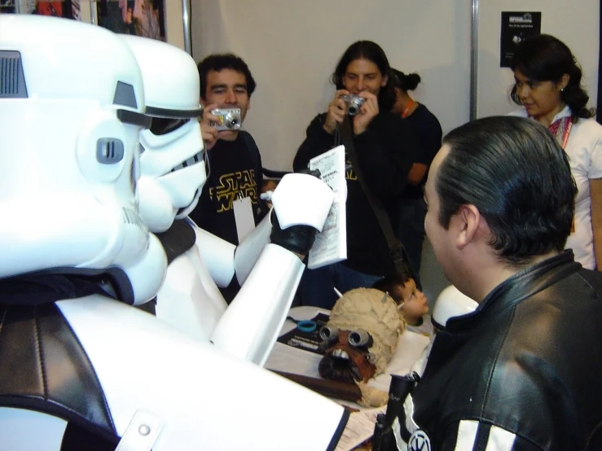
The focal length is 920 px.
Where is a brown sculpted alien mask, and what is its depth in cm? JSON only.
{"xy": [360, 336], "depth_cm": 209.5}
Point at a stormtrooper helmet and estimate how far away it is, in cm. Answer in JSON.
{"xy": [169, 133], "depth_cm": 170.7}
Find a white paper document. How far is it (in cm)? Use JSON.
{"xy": [336, 214], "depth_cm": 179.4}
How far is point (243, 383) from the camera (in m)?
1.425
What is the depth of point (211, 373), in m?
1.421
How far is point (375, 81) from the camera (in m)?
2.755
